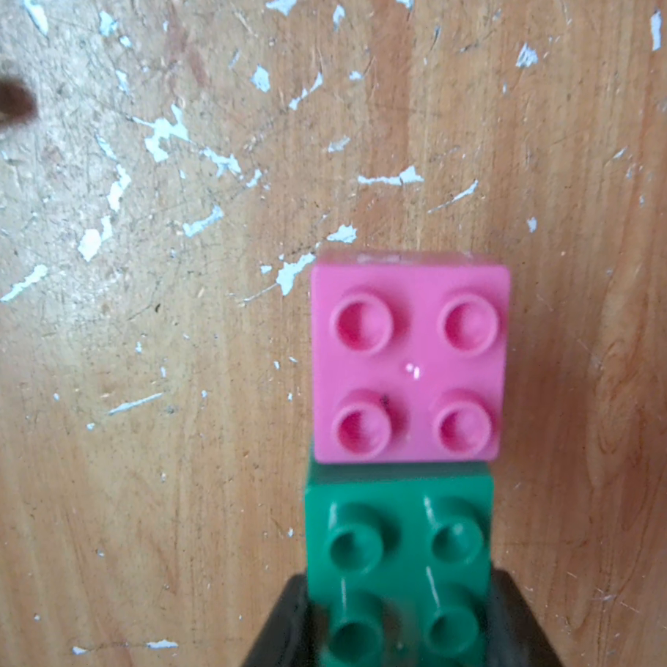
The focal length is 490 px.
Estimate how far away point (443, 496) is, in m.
0.081
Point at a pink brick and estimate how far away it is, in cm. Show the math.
Pixel: (407, 313)
Endpoints: (313, 358), (505, 358)
Size in pixels = 505 - 313 = 192 px
Physical size ≈ 3.1 cm
Depth = focal length × physical size / size in pixels = 490 × 3.1 / 192 = 7.9 cm
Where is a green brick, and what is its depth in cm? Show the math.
Pixel: (397, 520)
Endpoints: (317, 614), (483, 614)
Size in pixels = 483 - 317 = 166 px
Physical size ≈ 2.8 cm
Depth = focal length × physical size / size in pixels = 490 × 2.8 / 166 = 8.3 cm
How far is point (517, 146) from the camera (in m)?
0.168
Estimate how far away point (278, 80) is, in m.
0.156
